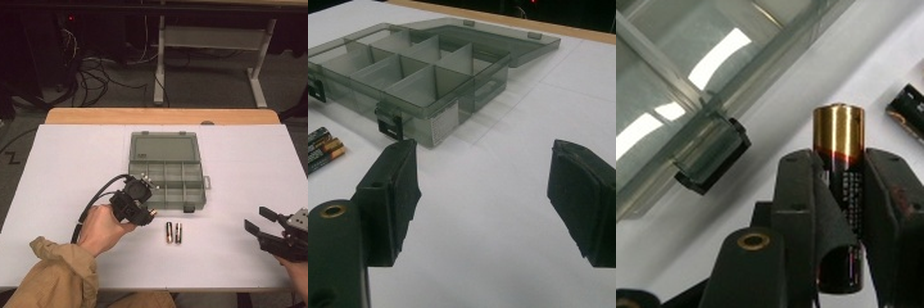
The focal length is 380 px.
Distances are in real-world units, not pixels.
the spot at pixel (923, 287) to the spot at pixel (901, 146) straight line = 13 centimeters
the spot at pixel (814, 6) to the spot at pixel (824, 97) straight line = 5 centimeters
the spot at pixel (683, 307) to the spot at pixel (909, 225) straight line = 4 centimeters
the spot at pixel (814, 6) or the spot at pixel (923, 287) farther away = The spot at pixel (814, 6)
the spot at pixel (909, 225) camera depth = 7 centimeters
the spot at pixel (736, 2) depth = 22 centimeters
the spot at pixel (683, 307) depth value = 7 centimeters
